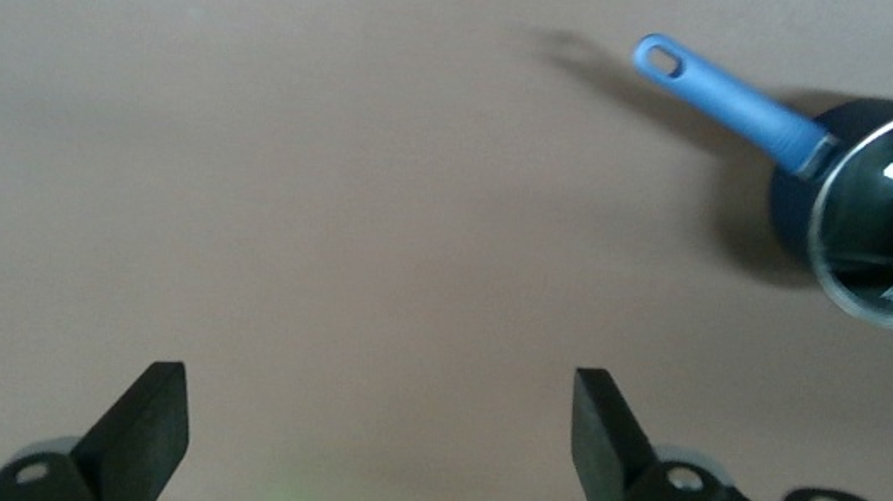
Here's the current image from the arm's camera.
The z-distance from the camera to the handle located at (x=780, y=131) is 18 in.
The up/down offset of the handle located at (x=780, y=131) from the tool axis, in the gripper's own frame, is 2 in up.
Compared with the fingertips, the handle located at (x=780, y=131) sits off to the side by 10 in to the right.
